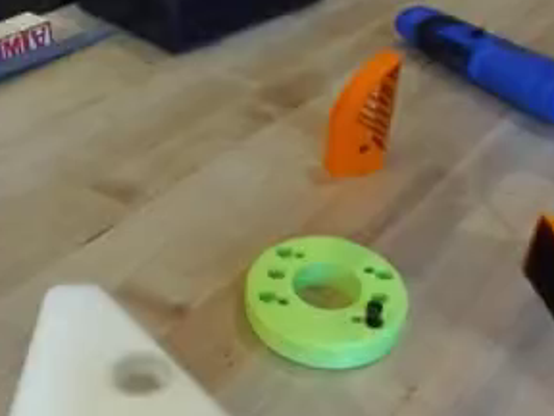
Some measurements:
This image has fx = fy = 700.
Looking at the spot at pixel (247, 68) and the spot at pixel (62, 189), the one further back is the spot at pixel (247, 68).
The camera is separated from the spot at pixel (493, 24) by 754 millimetres.
From the viewpoint of this photo, the spot at pixel (418, 14) is 674 millimetres away.
The spot at pixel (237, 357) lies at roughly 371 millimetres from the camera.
The spot at pixel (237, 372) appears at a camera distance of 362 millimetres.
The range from the camera to the spot at pixel (312, 176) is 509 millimetres.
